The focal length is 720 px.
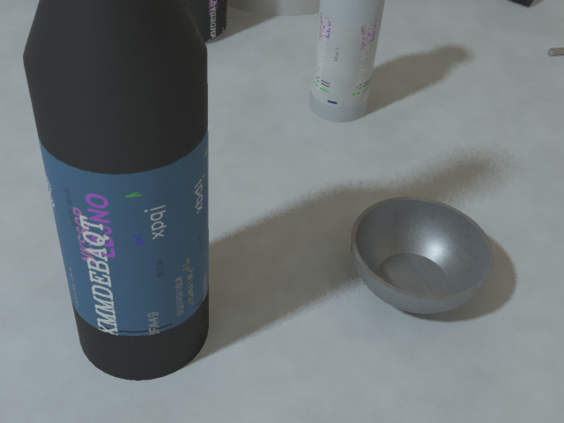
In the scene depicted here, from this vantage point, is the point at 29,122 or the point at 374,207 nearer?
the point at 374,207

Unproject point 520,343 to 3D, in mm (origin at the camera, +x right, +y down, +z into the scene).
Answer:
(146, 81, 441)

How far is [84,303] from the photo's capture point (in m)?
0.371

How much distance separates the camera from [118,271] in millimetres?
343

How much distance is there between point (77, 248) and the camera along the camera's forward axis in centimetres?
34.1

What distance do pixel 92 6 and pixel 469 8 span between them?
23.03 inches

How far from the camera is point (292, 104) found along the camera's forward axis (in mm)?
613

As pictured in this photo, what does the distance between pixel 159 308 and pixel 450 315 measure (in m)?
0.189

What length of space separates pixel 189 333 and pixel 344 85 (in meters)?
0.262

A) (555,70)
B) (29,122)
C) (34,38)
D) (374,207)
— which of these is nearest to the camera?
(34,38)

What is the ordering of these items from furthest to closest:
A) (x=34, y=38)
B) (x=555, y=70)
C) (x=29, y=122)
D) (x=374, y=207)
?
(x=555, y=70) > (x=29, y=122) > (x=374, y=207) > (x=34, y=38)

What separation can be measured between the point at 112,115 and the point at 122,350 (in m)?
0.153

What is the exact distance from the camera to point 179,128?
30.2cm

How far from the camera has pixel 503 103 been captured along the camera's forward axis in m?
0.636

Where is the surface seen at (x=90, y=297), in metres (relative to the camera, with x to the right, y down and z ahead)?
(-0.096, 0.043, 0.363)

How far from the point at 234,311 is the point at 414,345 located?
0.364 ft

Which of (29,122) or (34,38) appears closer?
(34,38)

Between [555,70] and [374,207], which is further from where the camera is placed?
[555,70]

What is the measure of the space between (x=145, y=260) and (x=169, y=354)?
0.079 meters

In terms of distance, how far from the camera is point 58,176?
31.5 centimetres

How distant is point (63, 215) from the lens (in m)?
0.333

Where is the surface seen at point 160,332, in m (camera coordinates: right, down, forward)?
(-0.064, 0.064, 0.380)

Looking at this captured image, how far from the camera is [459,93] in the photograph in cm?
64.2
